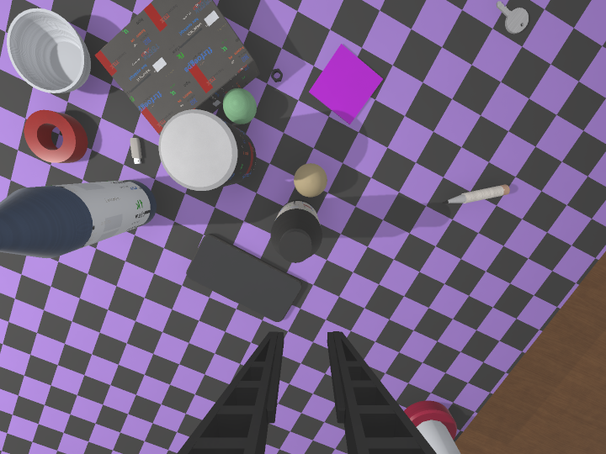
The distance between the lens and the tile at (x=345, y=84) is 32.8 cm.
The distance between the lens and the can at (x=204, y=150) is 24.2 cm.
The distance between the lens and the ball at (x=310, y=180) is 31.4 cm.
